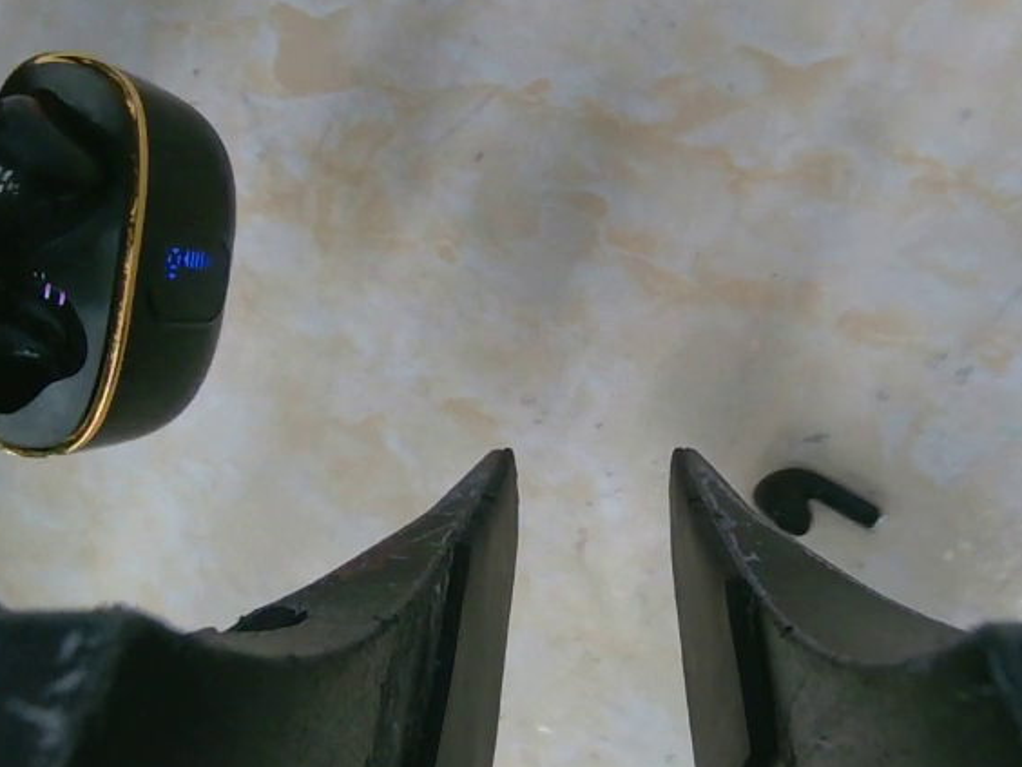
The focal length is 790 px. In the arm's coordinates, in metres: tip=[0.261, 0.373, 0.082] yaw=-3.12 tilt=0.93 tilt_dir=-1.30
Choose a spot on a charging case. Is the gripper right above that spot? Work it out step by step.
Charging case: at (40, 200)
Where the gripper would land: (675, 439)
Offset right in the image ≈ -0.049 m
Offset up in the image ≈ 0.039 m
Image right, in the arm's axes = (cos(yaw), sin(yaw)) = (cos(-3.12), sin(-3.12)) = (-1.000, -0.022)
Image up, in the arm's axes = (-sin(yaw), cos(yaw)) = (0.022, -1.000)
Move = offset right × image right + offset up × image up = -0.049 × (-1.000, -0.022) + 0.039 × (0.022, -1.000) = (0.050, -0.038) m
New position = tip + move = (0.261, 0.373) + (0.050, -0.038) = (0.311, 0.335) m
Length of the move = √(0.050² + (-0.038)²) = 0.063 m
Lined up (within 0.02 m)? 0.063 ≥ 0.02, so no
